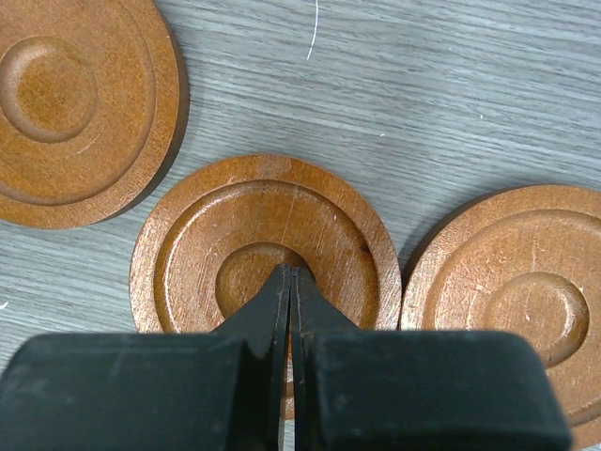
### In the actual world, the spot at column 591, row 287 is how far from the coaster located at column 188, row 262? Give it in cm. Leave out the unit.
15.9

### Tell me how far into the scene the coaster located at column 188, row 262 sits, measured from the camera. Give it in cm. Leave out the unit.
14.9

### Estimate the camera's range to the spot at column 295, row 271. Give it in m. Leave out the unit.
0.135

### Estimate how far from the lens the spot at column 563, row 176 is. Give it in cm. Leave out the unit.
14.6

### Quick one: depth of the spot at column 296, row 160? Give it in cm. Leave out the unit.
13.9

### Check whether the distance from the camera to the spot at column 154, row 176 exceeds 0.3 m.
No

